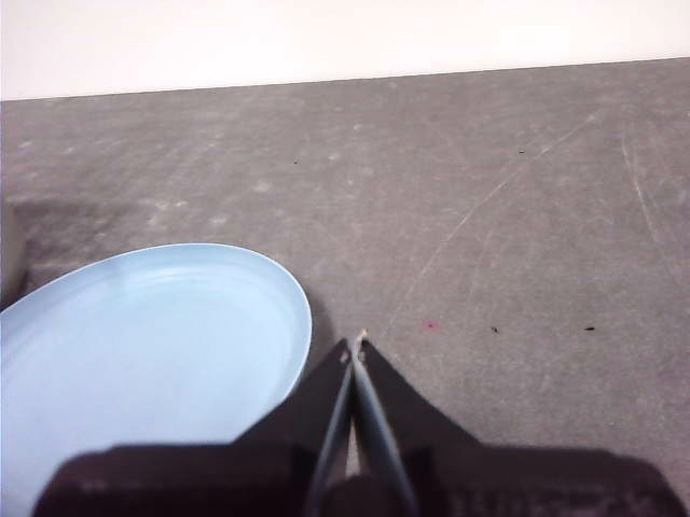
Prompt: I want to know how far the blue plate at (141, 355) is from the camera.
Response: 11.4 inches.

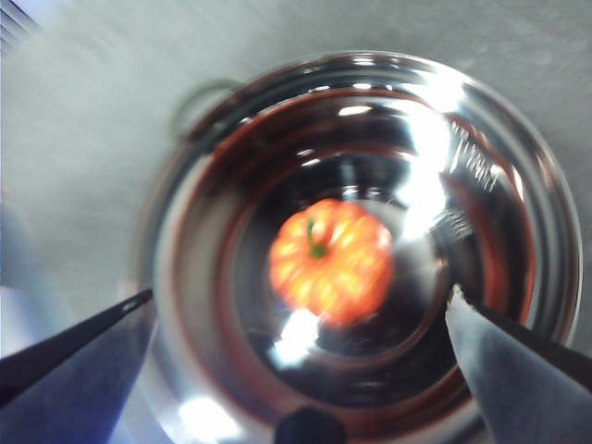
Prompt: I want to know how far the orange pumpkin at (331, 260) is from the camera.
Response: 9.8 inches.

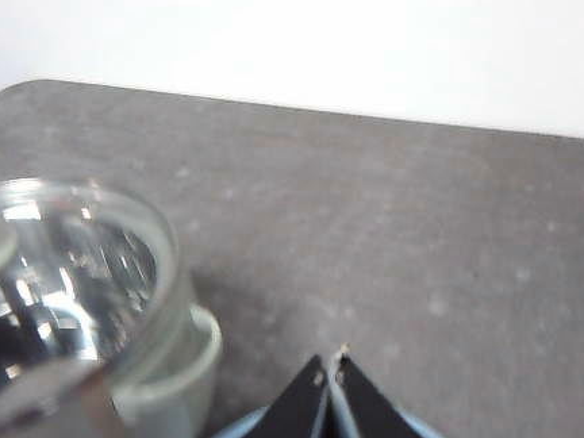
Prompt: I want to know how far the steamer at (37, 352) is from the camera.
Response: 18.7 inches.

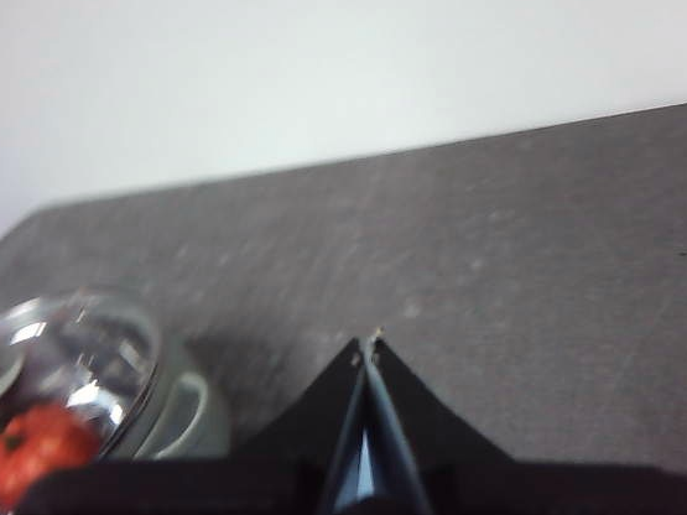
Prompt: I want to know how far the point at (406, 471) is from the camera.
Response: 3.2 inches.

